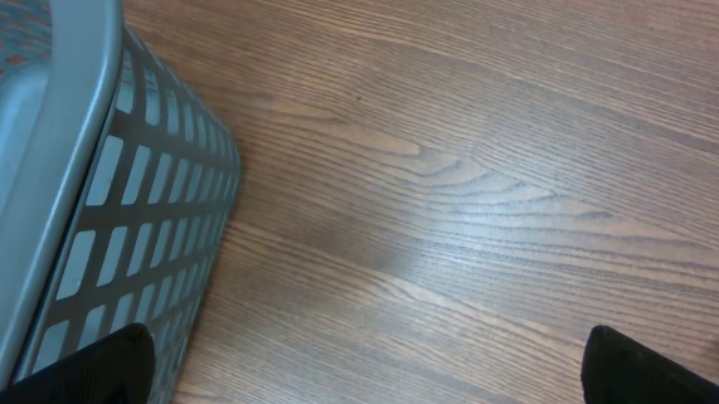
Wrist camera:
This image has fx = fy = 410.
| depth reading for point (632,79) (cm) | 37.7 |
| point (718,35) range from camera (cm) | 37.4 |
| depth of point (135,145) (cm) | 17.4 |
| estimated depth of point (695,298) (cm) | 36.8 |
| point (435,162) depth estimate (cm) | 38.4 |
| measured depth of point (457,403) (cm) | 37.6 |
